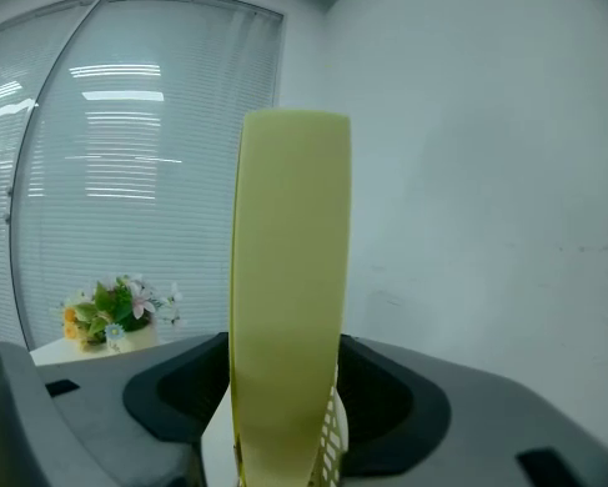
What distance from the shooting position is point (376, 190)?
0.63m

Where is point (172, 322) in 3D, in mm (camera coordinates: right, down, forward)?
(-322, 201, 384)

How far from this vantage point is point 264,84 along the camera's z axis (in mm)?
723

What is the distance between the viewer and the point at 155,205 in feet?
1.81

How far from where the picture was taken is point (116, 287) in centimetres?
27.4

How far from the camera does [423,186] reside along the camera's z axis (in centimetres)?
48.1

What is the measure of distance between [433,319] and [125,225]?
40.01 inches

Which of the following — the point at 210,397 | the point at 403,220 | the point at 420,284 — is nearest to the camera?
the point at 210,397

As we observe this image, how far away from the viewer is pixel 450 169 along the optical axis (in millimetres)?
412

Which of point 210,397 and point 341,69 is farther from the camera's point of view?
point 341,69

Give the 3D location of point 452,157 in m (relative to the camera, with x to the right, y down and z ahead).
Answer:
(0.392, -0.219, 0.404)

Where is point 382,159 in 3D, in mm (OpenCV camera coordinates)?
(276, -289, 602)

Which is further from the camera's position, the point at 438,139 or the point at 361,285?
the point at 361,285

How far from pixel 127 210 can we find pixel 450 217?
1003mm

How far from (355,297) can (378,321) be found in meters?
0.13

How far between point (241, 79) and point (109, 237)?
0.88 m

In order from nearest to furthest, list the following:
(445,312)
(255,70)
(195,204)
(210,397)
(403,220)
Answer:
(210,397), (445,312), (403,220), (195,204), (255,70)

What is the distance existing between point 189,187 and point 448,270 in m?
0.86

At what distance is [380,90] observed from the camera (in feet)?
1.91

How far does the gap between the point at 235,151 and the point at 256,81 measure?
0.40 meters

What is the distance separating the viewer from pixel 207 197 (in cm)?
64.7

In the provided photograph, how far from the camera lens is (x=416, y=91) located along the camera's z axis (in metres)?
0.46

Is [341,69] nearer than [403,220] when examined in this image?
No
